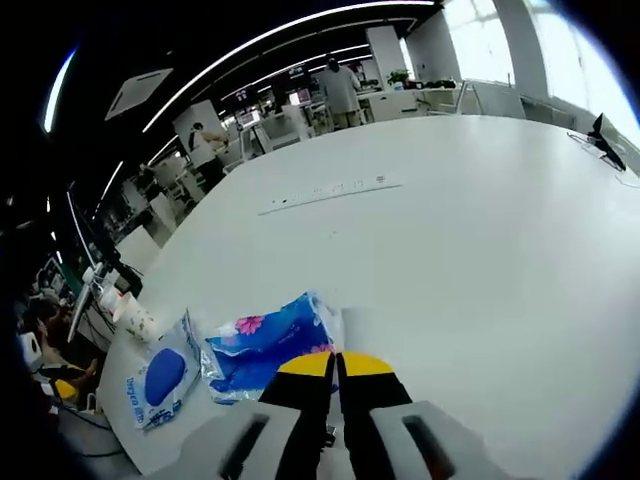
**Tell me how much more distant the spot at pixel (459, 152) is than the spot at pixel (481, 327). (Unit: centimetres) A rough figure will do.**
Approximately 24 centimetres

**how far is it the spot at pixel (467, 401) to the spot at pixel (234, 349)
(Unit: centimetres) A rough figure will do.**
Approximately 19 centimetres

**Which sits in front relative to the camera, the spot at pixel (234, 349) or the spot at pixel (304, 265)?**
The spot at pixel (234, 349)

**What's the distance from my viewpoint to the spot at pixel (429, 229)? (Unit: centimetres) A rough figure will do.**
Approximately 25 centimetres

**Tell me the distance from the camera to the spot at pixel (467, 401). (Unit: centimetres) A rough figure will do.**
Approximately 11 centimetres

**Give me the direct distance from the spot at pixel (461, 172) to the spot at pixel (459, 152). (Unit: centimetres) A rough figure will do.**
Approximately 11 centimetres

**The spot at pixel (481, 327) from the spot at pixel (429, 229), distance? (Unit: centimetres) A rough figure will do.**
Approximately 14 centimetres

